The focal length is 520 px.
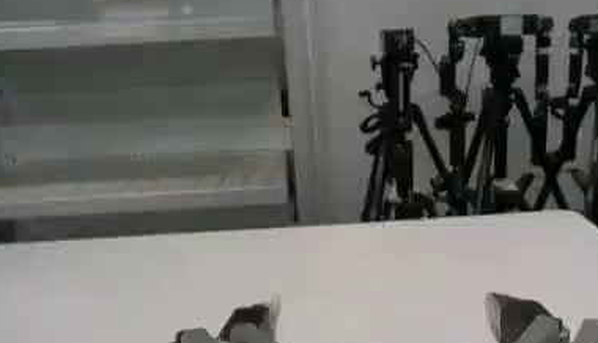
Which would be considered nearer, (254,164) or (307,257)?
(307,257)

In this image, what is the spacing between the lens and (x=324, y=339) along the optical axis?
473 millimetres

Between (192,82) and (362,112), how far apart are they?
52.2cm

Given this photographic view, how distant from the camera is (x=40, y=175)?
149.5 centimetres

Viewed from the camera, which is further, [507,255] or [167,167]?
[167,167]

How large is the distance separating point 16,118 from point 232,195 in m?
0.798

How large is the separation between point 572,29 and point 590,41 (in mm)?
139

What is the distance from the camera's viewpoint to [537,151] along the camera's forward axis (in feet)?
4.393

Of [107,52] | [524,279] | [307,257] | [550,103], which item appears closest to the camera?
[524,279]

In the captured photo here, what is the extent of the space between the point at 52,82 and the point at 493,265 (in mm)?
1401

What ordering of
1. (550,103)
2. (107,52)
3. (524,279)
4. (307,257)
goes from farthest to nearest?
(107,52)
(550,103)
(307,257)
(524,279)

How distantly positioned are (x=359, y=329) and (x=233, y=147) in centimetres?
114.7

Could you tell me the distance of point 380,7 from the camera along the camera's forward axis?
163.4 centimetres

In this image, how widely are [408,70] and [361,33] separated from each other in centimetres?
56.5

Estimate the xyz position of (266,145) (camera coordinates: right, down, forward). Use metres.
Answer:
(-0.089, -0.075, 1.571)

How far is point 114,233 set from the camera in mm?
1637

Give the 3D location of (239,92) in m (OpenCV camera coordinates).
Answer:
(-0.162, -0.225, 1.543)

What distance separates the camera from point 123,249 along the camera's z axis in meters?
0.751

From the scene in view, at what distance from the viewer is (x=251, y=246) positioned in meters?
0.716

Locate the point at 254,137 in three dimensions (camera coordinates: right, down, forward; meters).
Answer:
(-0.125, -0.097, 1.568)

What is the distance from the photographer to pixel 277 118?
1.549 metres

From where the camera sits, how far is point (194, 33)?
3.786ft
